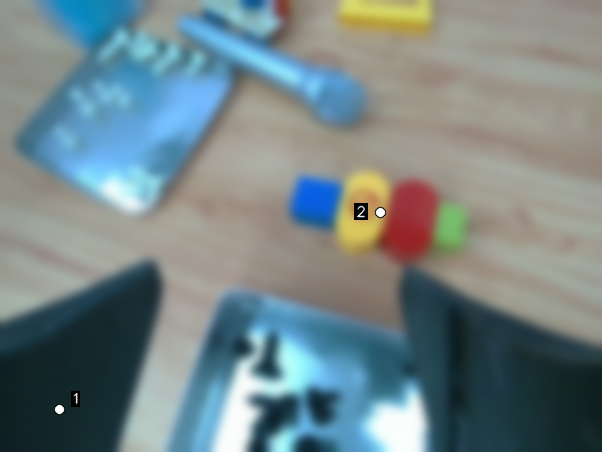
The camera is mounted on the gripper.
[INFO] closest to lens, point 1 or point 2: point 1
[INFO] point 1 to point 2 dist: 26.9 cm
